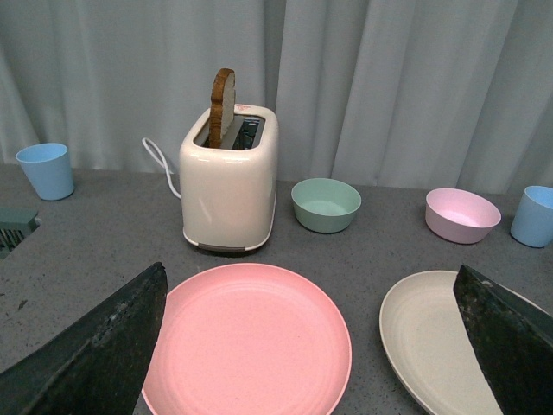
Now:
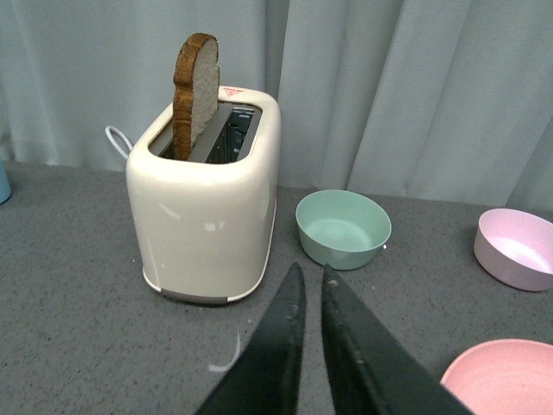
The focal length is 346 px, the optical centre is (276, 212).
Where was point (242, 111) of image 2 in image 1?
[251, 120]
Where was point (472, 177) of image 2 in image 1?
[426, 168]
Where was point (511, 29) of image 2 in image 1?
[438, 59]
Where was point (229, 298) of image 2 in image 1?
[246, 248]
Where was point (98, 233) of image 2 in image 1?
[144, 214]
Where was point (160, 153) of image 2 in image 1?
[201, 145]
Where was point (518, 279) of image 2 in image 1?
[454, 235]
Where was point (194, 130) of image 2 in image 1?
[222, 132]
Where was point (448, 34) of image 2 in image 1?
[394, 63]
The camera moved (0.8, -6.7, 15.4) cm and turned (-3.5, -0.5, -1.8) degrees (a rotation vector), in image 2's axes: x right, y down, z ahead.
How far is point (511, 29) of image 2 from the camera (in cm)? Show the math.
Same point in image 1: (438, 59)
Lens distortion: small
Corrected for the turn = (438, 59) rotated by (3.5, 0.5, 1.8) degrees = (452, 38)
Disparity in x = 452 - 511 = -59 px
Pixels from centre = 452 - 276 = 176 px
Depth = (focal length · move right - pixels from centre · move ahead) / disparity = (346 · 0.8 - 176 · 15.4) / (-59) = (276.8 - 2710.4) / (-59) = -2433.6 / (-59) = 41.2 cm
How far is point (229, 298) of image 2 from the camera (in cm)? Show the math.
Same point in image 1: (246, 248)
Lens distortion: small
Corrected for the turn = (246, 248) rotated by (3.5, 0.5, 1.8) degrees = (248, 226)
Disparity in y = 226 - 298 = -72 px
Pixels from centre = 226 - 212 = 14 px
Depth = (focal length · move down - pixels from centre · move ahead) / disparity = (346 · (-6.7) - 14 · 15.4) / (-72) = (-2318.2 - 215.6) / (-72) = -2533.8 / (-72) = 35.2 cm
